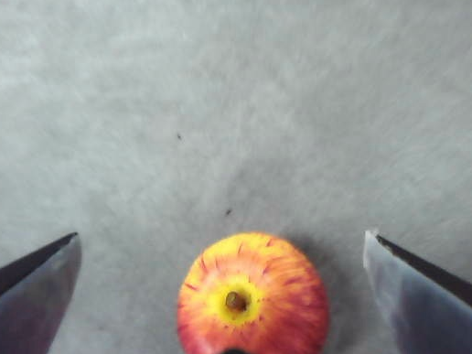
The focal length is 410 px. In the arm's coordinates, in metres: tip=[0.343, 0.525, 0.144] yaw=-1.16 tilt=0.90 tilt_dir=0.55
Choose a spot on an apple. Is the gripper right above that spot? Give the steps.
Apple: pixel (252, 297)
Spot straight below the gripper: (247, 283)
Gap right in the picture ≈ 0.002 m
Gap up in the picture ≈ -0.006 m
Picture right, in the arm's axes = (cos(yaw), sin(yaw)) = (cos(-1.16), sin(-1.16)) = (0.399, -0.917)
Picture up, in the arm's axes = (-sin(yaw), cos(yaw)) = (0.917, 0.399)
Move = gap right × picture right + gap up × picture up = 0.002 × (0.399, -0.917) + (-0.006) × (0.917, 0.399) = (-0.005, -0.004) m
New position = tip + move = (0.343, 0.525) + (-0.005, -0.004) = (0.338, 0.521) m
Length of the move = √((-0.005)² + (-0.004)²) = 0.006 m
Lined up (within 0.02 m)? 0.006 < 0.02, so yes
